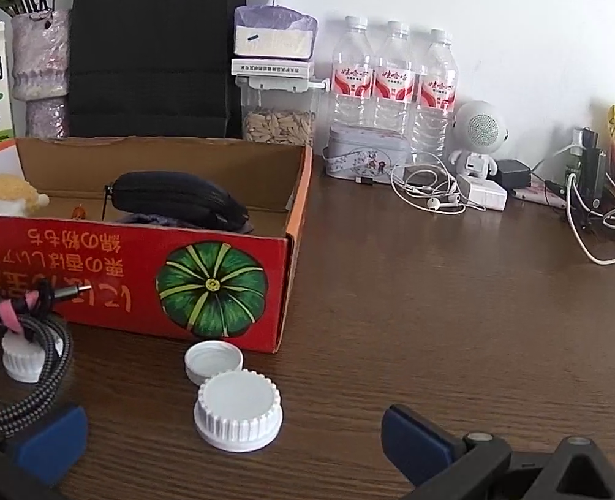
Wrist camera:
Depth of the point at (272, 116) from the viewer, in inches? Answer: 23.3 inches
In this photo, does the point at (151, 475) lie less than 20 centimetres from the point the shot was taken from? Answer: yes
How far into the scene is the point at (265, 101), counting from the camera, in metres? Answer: 0.590 metres
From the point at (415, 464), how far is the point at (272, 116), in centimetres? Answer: 54.4 centimetres
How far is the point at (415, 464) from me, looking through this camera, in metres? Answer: 0.105 metres
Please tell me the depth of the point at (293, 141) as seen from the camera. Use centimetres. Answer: 60.3 centimetres
